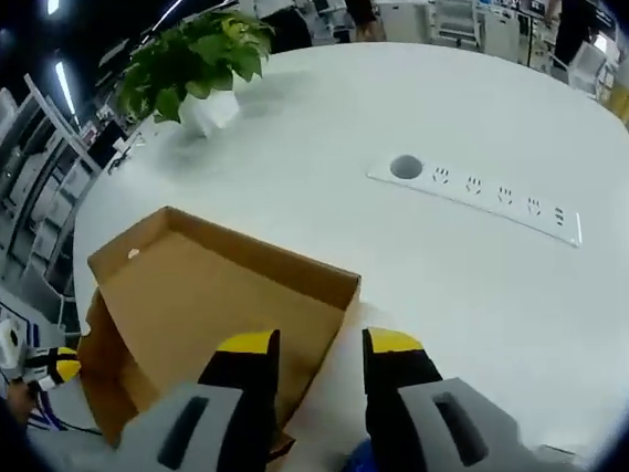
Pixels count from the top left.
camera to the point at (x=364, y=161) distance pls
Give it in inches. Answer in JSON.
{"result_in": 11}
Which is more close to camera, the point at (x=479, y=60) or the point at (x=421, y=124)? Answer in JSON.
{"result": "point at (x=421, y=124)"}
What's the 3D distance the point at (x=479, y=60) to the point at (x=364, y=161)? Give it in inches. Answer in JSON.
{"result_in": 21}
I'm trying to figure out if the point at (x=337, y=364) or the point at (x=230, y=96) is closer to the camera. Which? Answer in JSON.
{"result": "point at (x=337, y=364)"}
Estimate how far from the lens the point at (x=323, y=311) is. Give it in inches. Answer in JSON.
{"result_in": 8}
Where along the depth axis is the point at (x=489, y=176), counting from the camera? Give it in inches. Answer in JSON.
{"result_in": 8}
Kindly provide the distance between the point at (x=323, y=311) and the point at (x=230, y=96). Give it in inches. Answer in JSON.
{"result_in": 20}
